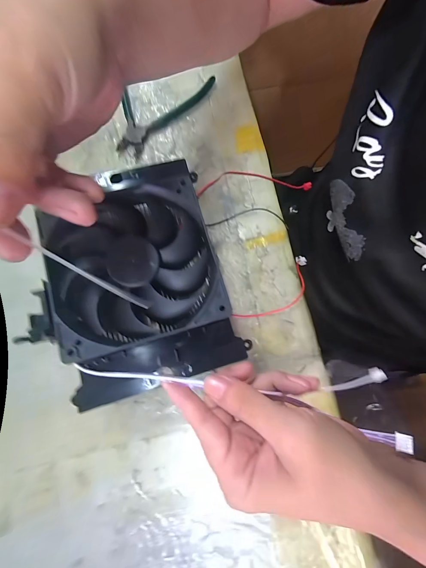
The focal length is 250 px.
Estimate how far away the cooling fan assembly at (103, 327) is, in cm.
20.1
